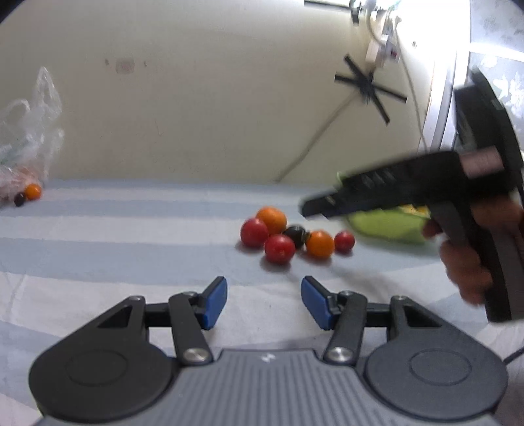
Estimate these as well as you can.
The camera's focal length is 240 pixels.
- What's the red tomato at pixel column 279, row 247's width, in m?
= 0.029
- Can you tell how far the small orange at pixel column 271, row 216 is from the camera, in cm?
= 27.0
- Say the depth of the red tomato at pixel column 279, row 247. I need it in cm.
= 22.5
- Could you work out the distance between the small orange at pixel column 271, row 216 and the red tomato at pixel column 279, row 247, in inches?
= 2.1
